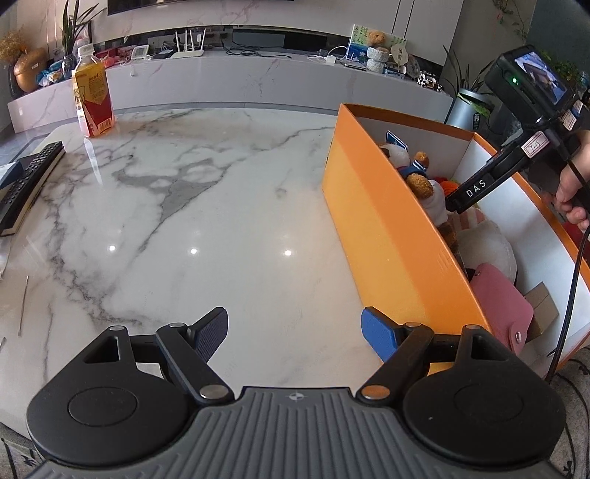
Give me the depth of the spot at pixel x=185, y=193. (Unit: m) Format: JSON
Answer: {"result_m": 0.303}
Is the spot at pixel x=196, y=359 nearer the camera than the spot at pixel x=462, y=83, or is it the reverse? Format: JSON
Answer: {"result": "spot at pixel x=196, y=359"}
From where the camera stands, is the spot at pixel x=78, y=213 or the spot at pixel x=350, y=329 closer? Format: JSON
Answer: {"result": "spot at pixel x=350, y=329"}
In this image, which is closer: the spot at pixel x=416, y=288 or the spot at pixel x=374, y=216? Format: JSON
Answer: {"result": "spot at pixel x=416, y=288"}
